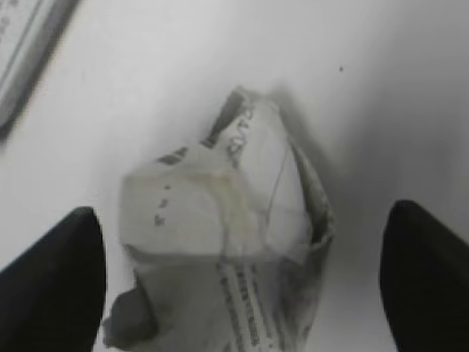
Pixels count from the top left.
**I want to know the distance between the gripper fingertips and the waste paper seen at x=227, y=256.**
1.7 centimeters

